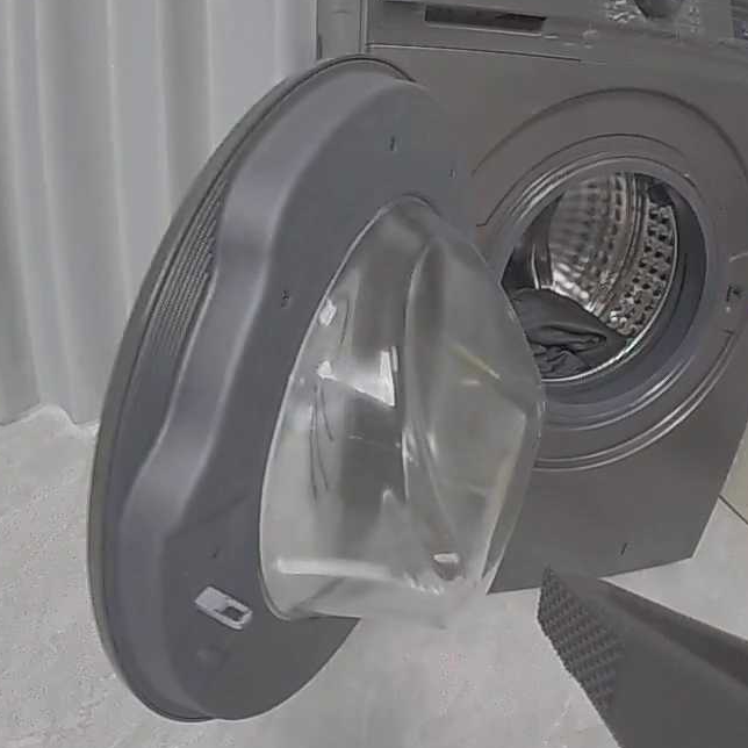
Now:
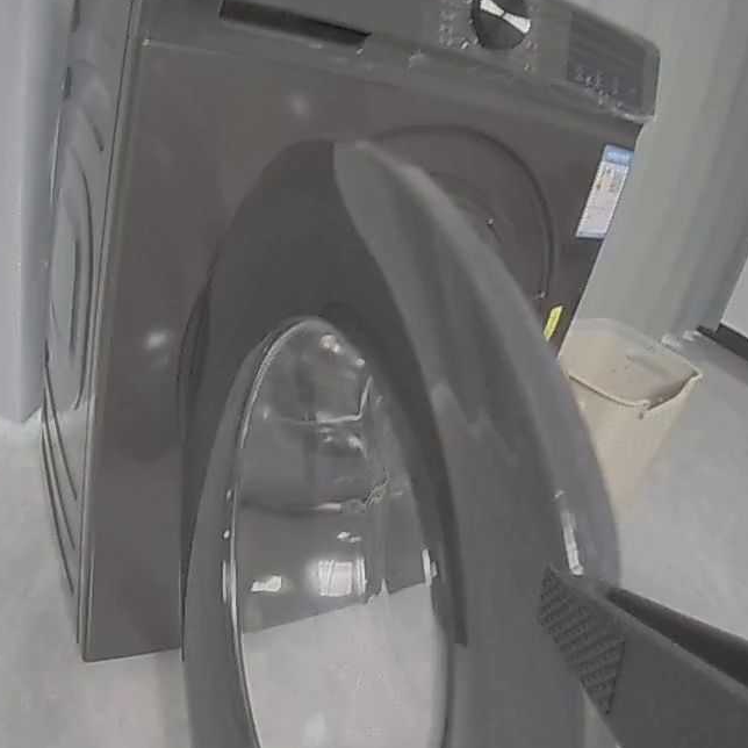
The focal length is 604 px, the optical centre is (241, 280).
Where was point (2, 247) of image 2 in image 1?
hidden
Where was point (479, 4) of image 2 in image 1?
out of view
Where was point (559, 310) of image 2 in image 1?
out of view
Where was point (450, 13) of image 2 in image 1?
out of view
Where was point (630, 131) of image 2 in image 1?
out of view
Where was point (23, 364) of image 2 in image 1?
hidden
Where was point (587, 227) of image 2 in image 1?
out of view
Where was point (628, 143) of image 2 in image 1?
out of view
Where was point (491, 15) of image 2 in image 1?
out of view
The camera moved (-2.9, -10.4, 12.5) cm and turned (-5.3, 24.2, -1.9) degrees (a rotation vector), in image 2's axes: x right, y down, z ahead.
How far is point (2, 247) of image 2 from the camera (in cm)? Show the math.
Match in image 1: hidden, so can't triangulate
Estimated depth ≈ 92.1 cm
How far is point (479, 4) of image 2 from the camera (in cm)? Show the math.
Match in image 1: out of view, so can't triangulate
Estimated depth ≈ 45.5 cm
